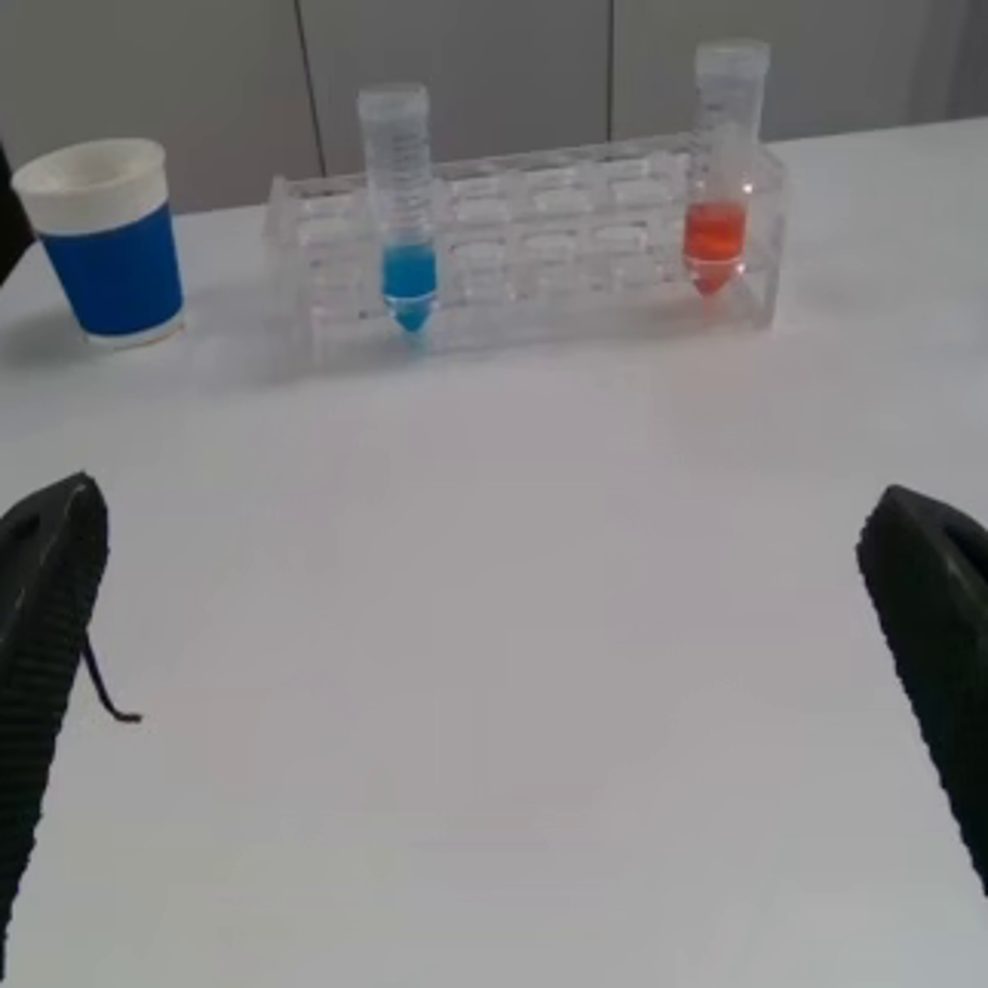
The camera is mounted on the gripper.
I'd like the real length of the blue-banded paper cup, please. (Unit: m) roughly 0.107 metres
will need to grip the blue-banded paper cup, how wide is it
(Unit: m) roughly 0.062 metres
